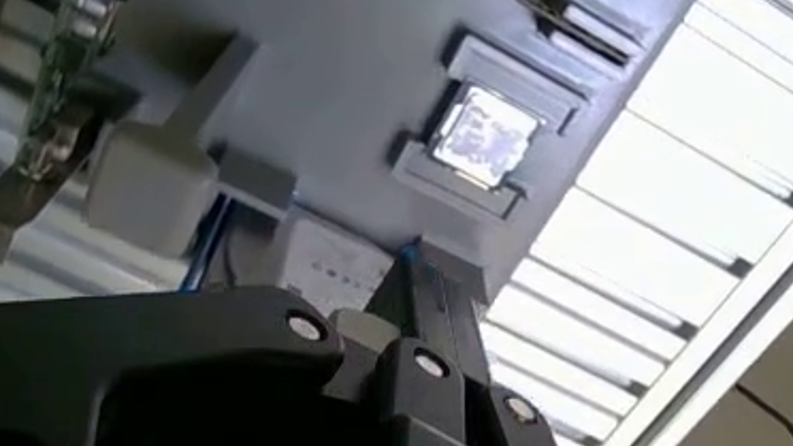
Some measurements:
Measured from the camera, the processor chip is 33.9 cm away.
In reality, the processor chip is 3.6 cm wide.
